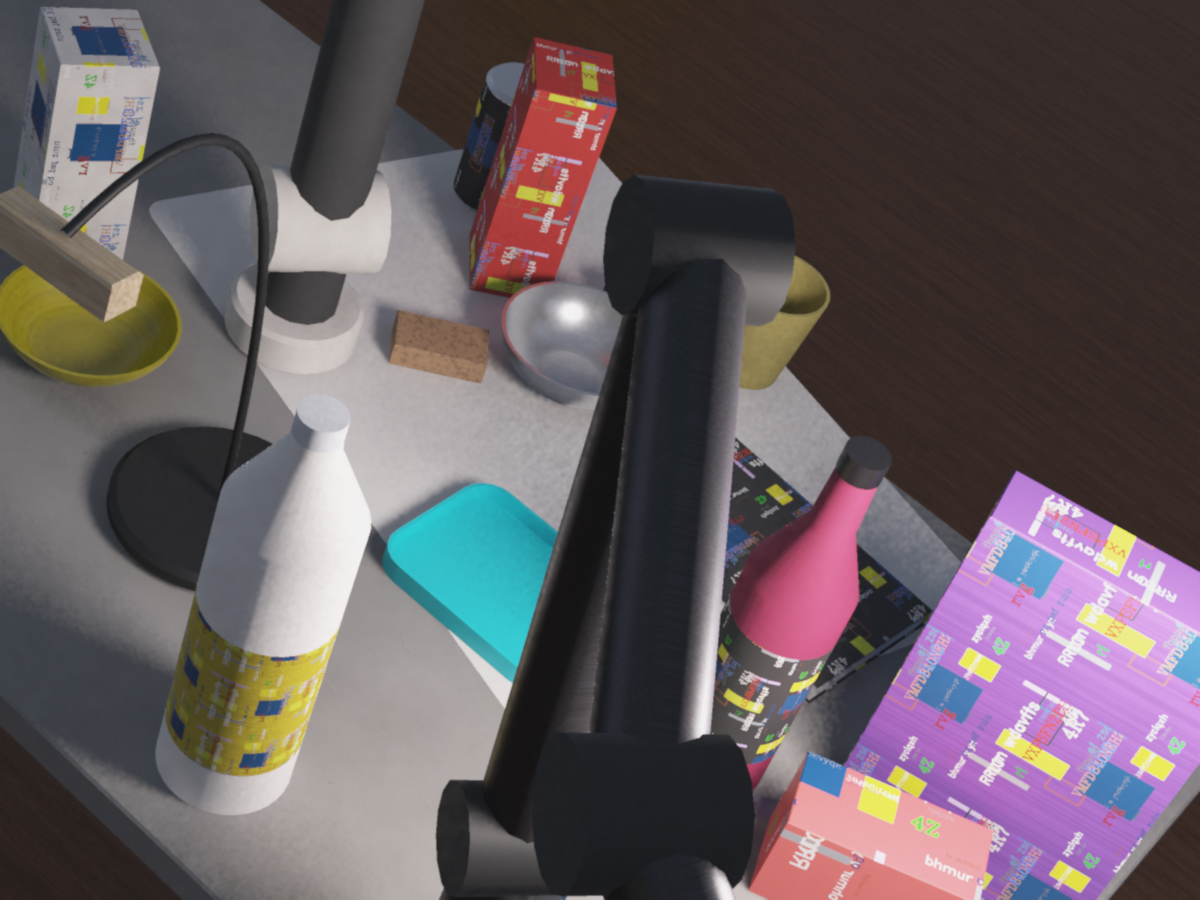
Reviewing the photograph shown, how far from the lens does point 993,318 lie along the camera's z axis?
3.461 metres

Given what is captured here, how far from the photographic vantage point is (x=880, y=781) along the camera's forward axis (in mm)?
1518

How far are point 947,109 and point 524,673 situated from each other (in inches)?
113.02

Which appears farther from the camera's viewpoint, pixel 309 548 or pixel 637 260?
pixel 309 548

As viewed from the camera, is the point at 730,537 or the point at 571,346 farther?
the point at 571,346

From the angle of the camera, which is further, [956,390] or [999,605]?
[956,390]

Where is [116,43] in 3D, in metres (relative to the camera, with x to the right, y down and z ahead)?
(-0.351, -0.295, 1.617)

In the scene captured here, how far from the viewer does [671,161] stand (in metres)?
3.512

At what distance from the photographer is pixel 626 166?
3.465 meters

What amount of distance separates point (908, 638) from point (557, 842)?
858 mm

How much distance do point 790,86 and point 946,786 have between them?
2.436 m

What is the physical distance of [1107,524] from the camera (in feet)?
4.562

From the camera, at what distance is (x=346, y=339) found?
1710 millimetres

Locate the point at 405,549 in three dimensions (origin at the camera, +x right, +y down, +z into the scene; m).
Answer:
(-0.140, 0.072, 1.608)

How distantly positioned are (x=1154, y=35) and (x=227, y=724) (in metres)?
3.375

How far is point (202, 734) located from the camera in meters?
1.356

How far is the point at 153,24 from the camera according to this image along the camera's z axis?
1986mm

